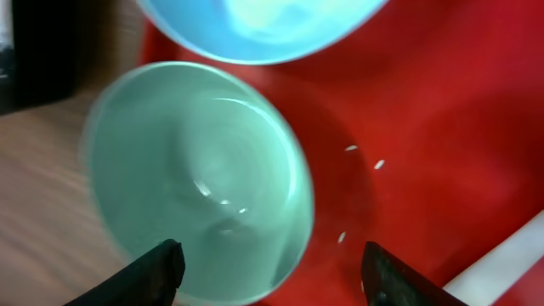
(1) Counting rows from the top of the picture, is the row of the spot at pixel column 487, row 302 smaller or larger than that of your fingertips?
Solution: larger
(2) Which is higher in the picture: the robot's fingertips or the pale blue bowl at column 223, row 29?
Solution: the pale blue bowl at column 223, row 29
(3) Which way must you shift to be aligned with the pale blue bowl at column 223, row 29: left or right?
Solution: left
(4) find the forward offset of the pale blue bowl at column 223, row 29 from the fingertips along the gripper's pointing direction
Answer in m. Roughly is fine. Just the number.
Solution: 0.09
